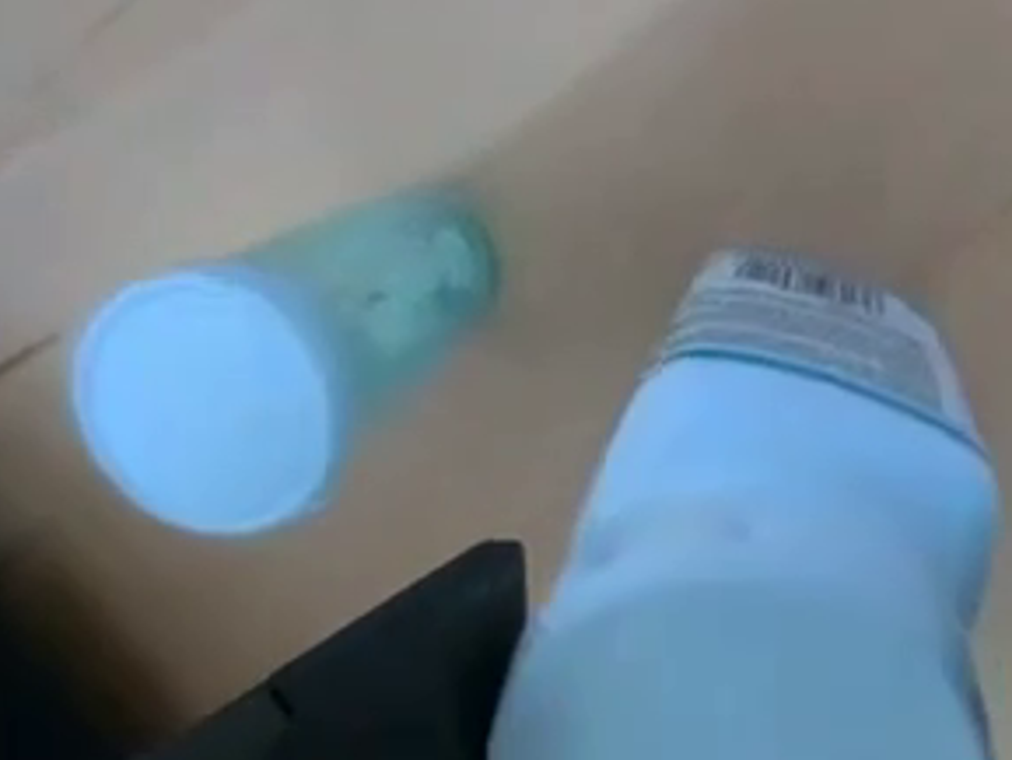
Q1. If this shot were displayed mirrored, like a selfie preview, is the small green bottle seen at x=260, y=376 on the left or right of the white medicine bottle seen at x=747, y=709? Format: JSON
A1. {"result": "right"}

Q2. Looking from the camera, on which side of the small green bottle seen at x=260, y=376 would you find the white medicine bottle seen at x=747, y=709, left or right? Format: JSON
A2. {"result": "right"}

